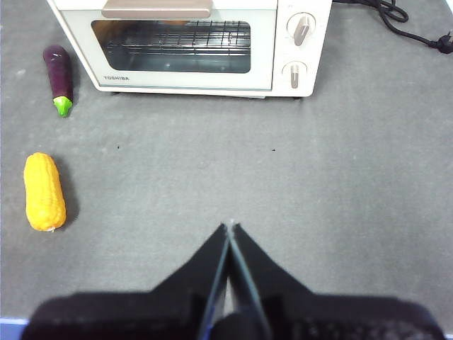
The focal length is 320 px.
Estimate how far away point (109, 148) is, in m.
0.51
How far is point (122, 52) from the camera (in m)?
0.48
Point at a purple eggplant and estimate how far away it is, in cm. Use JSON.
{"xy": [59, 71], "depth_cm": 56.8}
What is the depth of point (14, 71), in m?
0.62
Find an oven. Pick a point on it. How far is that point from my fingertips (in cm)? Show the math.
Where the fingertips would meet: pixel (232, 230), depth ≈ 13.4 cm
Oven: pixel (269, 43), depth ≈ 43.9 cm
Ahead = object depth - fingertip depth = 43.9 - 13.4 = 30.5 cm
Right of the fingertips ≈ 5.1 cm
Down from the fingertips ≈ -19.8 cm
Straight-line distance = √(ahead² + right² + down²) = √(30.5² + 5.1² + (-19.8)²) = 36.7 cm
